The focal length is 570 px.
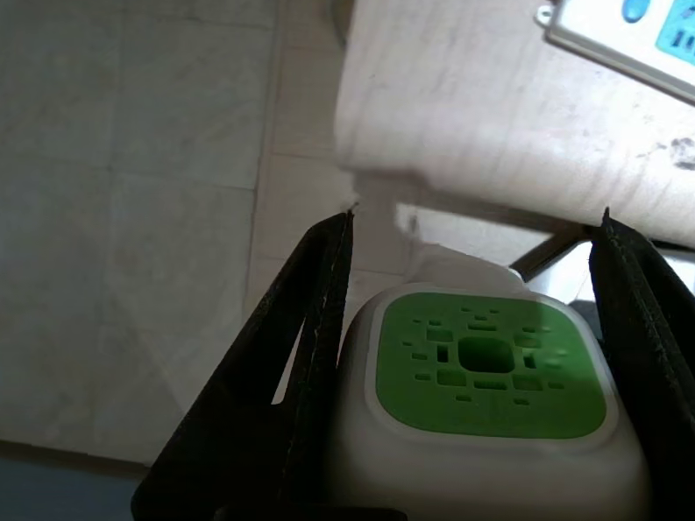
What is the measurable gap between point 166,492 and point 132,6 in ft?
3.926

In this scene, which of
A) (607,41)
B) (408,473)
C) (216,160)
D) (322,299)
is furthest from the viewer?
(216,160)

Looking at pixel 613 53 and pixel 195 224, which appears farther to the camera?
pixel 195 224

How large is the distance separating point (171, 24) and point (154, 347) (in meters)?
0.630

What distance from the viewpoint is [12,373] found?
1311mm

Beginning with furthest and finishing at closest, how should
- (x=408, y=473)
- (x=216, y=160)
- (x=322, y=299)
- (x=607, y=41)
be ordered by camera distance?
(x=216, y=160), (x=607, y=41), (x=322, y=299), (x=408, y=473)

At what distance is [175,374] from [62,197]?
1.364ft

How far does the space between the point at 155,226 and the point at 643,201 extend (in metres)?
1.017

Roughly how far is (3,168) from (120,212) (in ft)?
0.829

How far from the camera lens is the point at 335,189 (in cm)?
107.9

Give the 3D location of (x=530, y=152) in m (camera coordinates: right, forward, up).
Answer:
(0.107, 0.320, 0.063)

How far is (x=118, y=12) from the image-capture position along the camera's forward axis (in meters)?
1.102

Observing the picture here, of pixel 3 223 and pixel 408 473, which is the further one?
pixel 3 223

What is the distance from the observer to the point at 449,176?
330mm

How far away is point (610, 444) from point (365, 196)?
100.6 centimetres

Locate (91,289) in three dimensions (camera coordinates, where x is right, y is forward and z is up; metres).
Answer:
(-0.511, 1.233, -0.058)

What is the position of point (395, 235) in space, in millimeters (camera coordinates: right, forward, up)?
(94, 1067, 48)

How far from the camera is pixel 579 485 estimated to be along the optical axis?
67 mm

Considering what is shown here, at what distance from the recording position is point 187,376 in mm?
1222

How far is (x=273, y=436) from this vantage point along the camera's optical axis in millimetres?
73

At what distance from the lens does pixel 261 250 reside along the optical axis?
1.136m

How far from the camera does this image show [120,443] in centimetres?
128.6

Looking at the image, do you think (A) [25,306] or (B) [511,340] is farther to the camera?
(A) [25,306]
